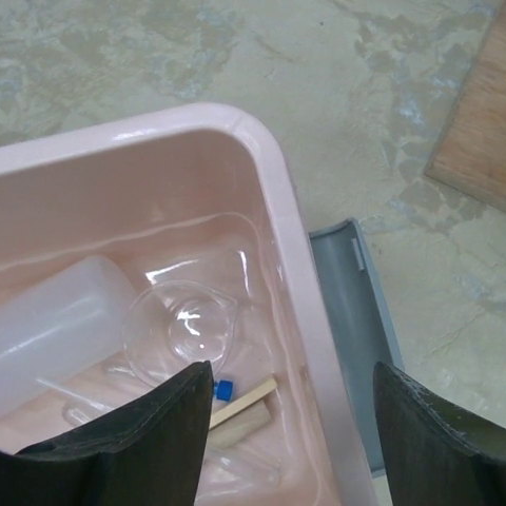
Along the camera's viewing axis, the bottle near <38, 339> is 257 mm out.
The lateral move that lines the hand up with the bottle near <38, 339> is 144 mm to the left.
